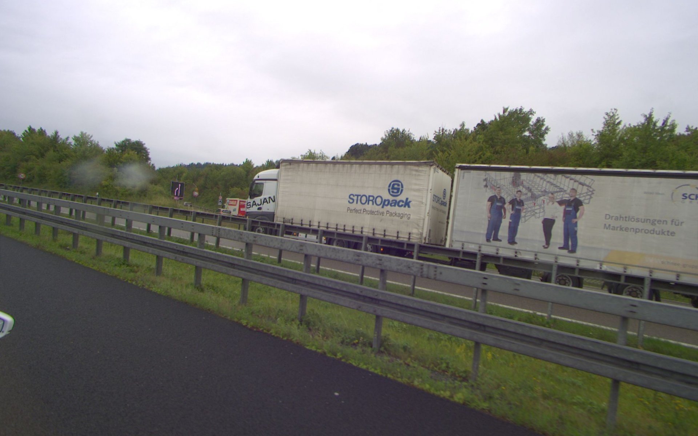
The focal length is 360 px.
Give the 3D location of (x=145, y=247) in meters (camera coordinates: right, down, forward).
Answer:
(-4.11, 0.38, 7.20)

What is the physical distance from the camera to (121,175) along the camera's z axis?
44.8 m

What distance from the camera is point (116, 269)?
288 inches

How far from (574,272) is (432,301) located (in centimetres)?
269

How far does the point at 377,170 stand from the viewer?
15.0 m

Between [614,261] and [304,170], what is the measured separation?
40.5 feet

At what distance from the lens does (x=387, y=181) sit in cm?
1471

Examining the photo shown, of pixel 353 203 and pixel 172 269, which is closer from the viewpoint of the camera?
pixel 172 269

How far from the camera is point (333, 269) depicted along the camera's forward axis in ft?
34.6

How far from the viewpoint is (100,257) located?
8.86m

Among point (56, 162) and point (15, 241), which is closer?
point (15, 241)

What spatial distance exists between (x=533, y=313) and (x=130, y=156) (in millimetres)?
55763

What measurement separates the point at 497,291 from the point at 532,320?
335 cm

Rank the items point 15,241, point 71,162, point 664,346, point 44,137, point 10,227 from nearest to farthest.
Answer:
1. point 664,346
2. point 15,241
3. point 10,227
4. point 71,162
5. point 44,137

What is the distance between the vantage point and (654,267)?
10.2m

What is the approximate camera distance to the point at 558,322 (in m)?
6.63

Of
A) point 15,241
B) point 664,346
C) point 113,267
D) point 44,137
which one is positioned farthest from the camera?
point 44,137

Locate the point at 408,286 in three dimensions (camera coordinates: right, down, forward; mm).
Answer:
(1431, 1374, 8792)

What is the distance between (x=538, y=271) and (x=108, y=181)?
49.7 m

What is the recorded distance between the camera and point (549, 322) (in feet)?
21.3

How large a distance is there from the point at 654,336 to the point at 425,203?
8344 millimetres

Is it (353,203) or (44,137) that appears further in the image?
(44,137)

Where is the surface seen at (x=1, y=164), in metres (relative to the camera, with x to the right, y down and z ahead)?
(-64.30, -11.20, 66.16)
